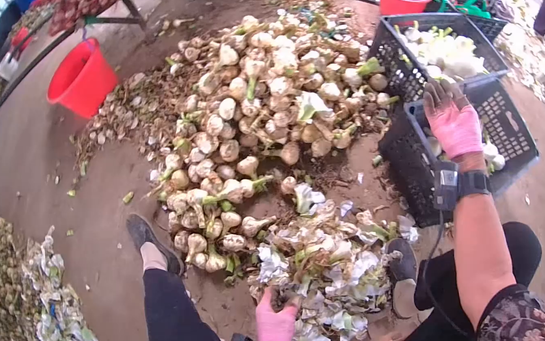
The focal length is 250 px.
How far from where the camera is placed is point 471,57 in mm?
591

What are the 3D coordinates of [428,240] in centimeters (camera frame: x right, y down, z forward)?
(45.8, 20.6, 61.5)

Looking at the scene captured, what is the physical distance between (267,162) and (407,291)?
0.53 meters

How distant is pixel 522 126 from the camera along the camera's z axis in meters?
0.46

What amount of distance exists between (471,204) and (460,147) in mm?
89

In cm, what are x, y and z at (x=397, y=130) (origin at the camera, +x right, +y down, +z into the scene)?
(32.8, -11.2, 59.8)

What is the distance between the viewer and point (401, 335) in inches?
15.48

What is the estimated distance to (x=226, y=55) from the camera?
25.09 inches

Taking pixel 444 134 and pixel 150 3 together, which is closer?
pixel 444 134

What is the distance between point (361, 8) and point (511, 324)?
121.9cm

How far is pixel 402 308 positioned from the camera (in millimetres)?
500

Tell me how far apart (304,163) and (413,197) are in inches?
12.96

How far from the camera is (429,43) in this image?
25.67 inches

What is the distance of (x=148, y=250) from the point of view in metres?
0.60

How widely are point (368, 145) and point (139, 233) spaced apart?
0.74 metres

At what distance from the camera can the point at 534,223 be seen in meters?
0.56

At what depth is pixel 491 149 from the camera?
0.58m

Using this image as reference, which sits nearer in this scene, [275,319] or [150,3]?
[275,319]

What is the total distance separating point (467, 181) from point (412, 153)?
29.5 centimetres

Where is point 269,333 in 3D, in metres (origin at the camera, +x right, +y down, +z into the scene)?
(-0.013, 0.241, 0.316)
